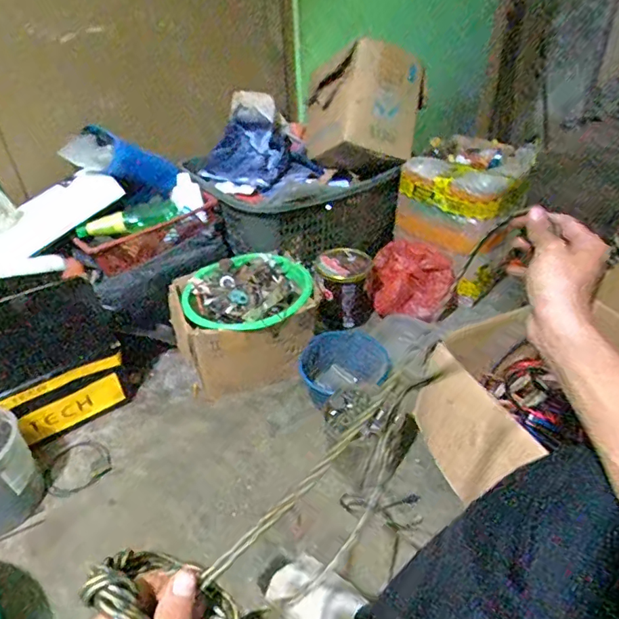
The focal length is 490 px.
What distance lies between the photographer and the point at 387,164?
1263mm

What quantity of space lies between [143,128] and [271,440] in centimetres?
90.3

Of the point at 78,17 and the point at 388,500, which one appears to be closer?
the point at 388,500

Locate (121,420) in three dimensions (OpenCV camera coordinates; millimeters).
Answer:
(-406, 241, 1064)

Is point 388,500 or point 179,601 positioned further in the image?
point 388,500

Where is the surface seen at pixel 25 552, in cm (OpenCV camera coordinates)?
(-47.5, 40.7, 82.4)

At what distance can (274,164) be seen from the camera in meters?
1.37

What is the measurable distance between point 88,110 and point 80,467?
83.4cm

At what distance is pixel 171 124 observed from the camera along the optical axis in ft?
4.43

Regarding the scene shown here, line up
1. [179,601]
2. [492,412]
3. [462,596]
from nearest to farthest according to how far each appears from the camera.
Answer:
[179,601]
[462,596]
[492,412]

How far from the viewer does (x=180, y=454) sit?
3.095 feet

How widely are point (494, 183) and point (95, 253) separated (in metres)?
0.91

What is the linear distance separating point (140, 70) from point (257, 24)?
34.0 cm

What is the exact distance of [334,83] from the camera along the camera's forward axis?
126.2 centimetres

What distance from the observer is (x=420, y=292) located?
1229 mm

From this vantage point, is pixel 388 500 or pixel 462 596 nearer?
pixel 462 596

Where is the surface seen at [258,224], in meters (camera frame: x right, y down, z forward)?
(-0.123, -0.205, 1.187)

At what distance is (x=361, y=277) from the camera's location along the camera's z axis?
3.913 feet

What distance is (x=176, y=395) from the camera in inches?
44.06

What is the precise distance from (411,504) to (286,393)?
1.176ft

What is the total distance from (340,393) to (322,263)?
1.381 feet

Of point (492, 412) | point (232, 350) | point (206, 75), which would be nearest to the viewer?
point (492, 412)

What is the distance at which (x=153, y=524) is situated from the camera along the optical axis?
832mm
